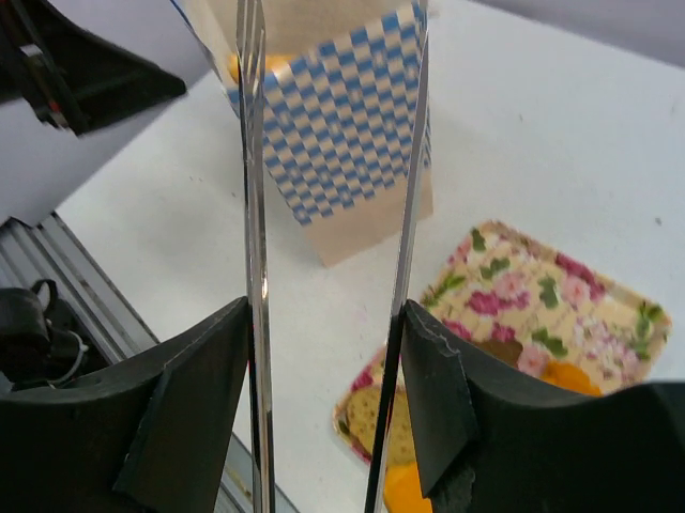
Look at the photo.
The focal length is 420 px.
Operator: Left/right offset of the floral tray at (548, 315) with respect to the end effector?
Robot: right 22.1 centimeters
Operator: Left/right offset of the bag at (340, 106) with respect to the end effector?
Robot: right 0.3 centimeters
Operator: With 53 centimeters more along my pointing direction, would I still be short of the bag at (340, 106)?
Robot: nope
